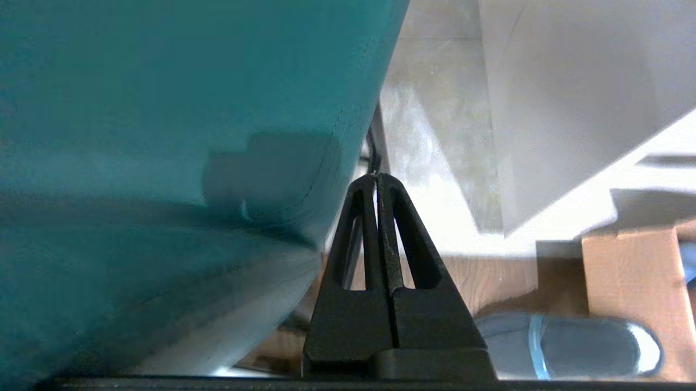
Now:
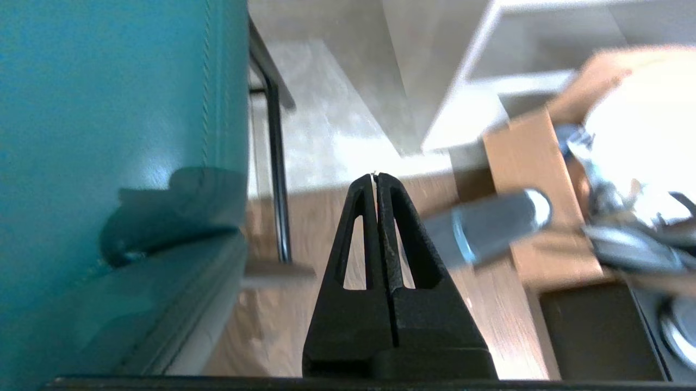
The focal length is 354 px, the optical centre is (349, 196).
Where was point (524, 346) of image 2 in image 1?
out of view
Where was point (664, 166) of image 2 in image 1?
out of view
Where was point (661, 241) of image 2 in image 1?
out of view
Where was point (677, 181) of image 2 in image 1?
out of view
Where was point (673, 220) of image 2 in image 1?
out of view
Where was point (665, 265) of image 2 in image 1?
out of view
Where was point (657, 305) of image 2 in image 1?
out of view
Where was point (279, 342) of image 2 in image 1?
out of view
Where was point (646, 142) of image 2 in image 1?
out of view
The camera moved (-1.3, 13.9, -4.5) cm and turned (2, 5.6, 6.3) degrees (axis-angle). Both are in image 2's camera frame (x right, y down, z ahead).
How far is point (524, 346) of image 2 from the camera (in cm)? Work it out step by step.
In image 1: out of view, so can't triangulate
Depth by eye ≈ 66.6 cm
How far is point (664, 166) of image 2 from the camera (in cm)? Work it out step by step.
In image 1: out of view, so can't triangulate
Depth by eye ≈ 53.1 cm
